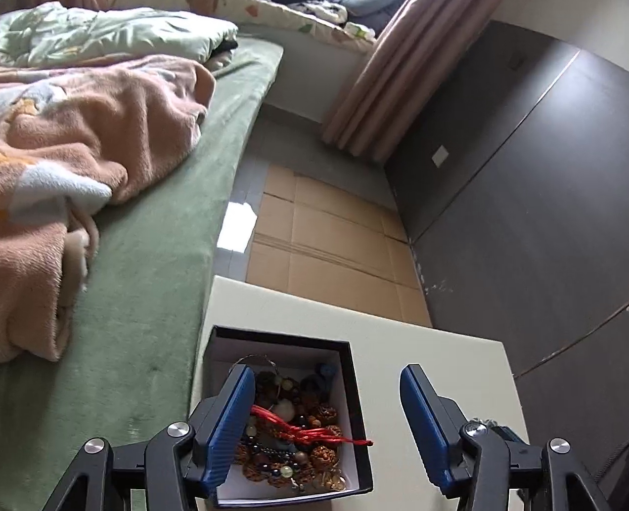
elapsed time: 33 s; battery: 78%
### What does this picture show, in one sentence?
It shows a bedroom seen from above a gripper, with an open box of beaded jewelry on a light table beside a bed.

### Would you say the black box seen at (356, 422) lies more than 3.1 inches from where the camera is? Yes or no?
Yes.

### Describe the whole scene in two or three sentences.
A gripper with two blue-padded fingers is held over a pale tabletop, where an open dark-edged box holds beaded items and a red cord. To the left is a bed with a green cover and a fluffy pinkish-brown blanket. Behind the table, flattened cardboard lies on the floor near a pinkish curtain and large dark panels.

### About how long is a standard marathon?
A standard marathon is about 42.2 kilometres long.

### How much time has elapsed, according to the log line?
33 seconds

